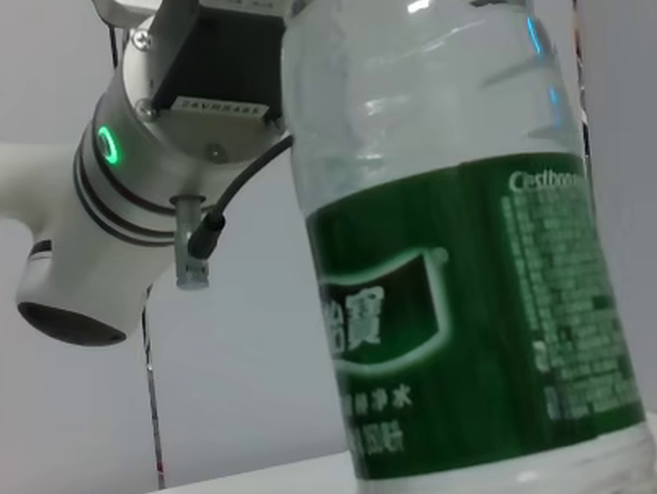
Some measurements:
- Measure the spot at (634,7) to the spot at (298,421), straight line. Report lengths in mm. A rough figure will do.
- Around 444 mm.
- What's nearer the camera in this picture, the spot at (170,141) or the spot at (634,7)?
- The spot at (170,141).
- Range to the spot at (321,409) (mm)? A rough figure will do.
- Around 846 mm.
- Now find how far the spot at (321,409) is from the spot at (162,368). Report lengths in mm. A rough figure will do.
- Around 137 mm.
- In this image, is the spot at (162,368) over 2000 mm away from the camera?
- No.
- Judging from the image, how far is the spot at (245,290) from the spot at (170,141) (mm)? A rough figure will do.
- Around 469 mm.
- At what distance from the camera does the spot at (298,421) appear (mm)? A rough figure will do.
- Around 842 mm.
